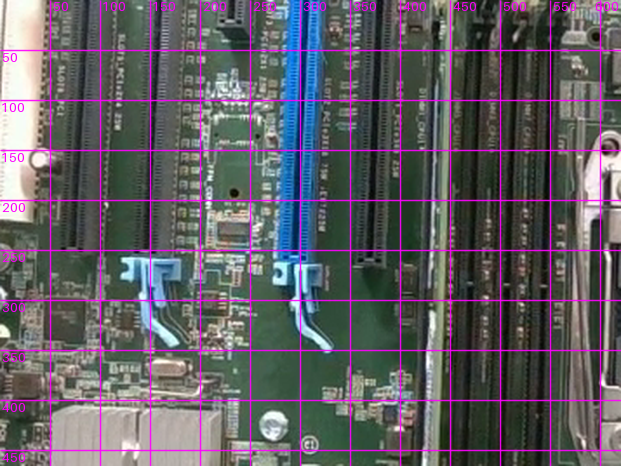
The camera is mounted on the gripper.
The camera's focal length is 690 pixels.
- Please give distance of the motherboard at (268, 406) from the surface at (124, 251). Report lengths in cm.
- roughly 6.2 cm
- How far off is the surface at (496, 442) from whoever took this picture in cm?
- Depth: 18.7 cm.
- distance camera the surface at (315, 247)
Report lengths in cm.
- That's 20.0 cm.
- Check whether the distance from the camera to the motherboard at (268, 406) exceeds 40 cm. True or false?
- false
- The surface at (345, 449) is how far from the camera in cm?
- It's roughly 19.5 cm from the lens.
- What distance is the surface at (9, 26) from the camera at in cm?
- It's about 20.3 cm away.
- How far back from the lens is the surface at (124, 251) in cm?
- It's about 20.8 cm away.
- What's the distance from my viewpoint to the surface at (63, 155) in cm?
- 20.7 cm, roughly.
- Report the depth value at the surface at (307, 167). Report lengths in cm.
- It's about 19.3 cm away.
